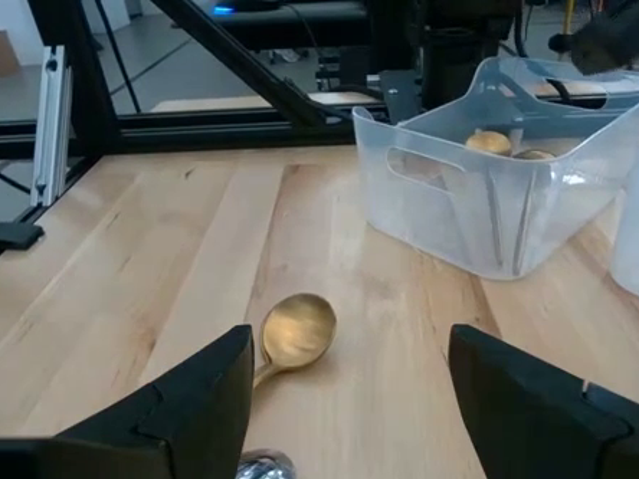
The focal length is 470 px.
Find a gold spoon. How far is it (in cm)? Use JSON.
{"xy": [300, 322], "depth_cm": 23.0}
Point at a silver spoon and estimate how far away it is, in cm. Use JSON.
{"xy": [265, 475], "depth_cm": 18.5}
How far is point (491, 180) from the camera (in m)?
0.239
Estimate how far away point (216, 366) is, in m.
0.081
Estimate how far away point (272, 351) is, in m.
0.231
